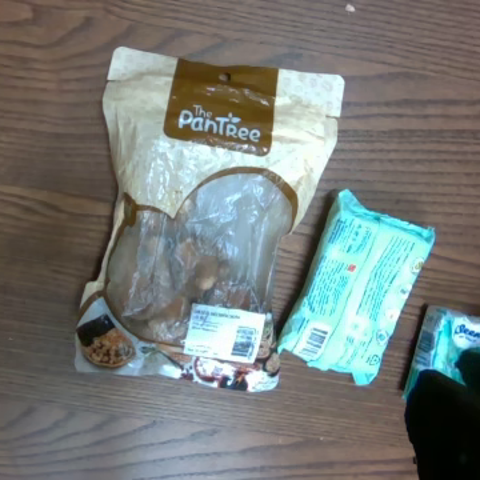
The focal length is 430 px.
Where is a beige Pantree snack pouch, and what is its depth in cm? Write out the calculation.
Location: (223, 131)
Endpoints: (186, 377), (226, 67)
Apparent span = sqrt((226 - 186)^2 + (377 - 67)^2) = 313 px
Real span: about 21.6 cm
Depth = focal length * real span / apparent span = 430 * 21.6 / 313 = 29.7 cm
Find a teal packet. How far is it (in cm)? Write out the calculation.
Location: (375, 247)
Endpoints: (320, 369), (387, 214)
Apparent span = sqrt((387 - 320)^2 + (369 - 214)^2) = 169 px
Real span: about 11.8 cm
Depth = focal length * real span / apparent span = 430 * 11.8 / 169 = 30.0 cm
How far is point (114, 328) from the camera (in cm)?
29.8
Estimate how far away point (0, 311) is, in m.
0.319
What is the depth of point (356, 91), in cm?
30.9
